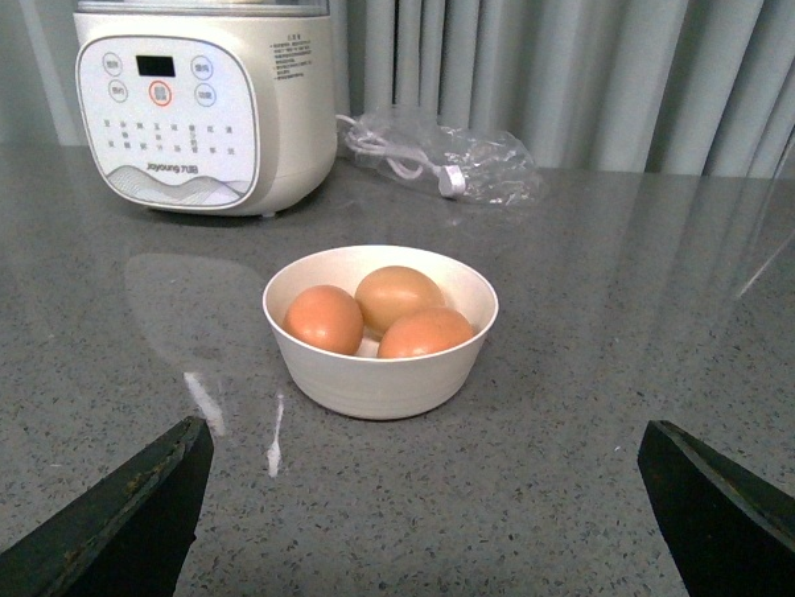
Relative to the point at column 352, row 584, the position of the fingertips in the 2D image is higher.
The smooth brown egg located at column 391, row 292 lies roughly 18.7 centimeters from the fingertips.
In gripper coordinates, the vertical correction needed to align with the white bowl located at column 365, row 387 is 7.3 centimeters down.
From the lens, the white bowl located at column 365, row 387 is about 23.1 centimeters away.
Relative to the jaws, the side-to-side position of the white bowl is 1.2 centimeters left.
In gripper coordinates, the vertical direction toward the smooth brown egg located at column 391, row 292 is down.
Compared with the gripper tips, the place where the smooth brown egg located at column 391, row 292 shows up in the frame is higher.
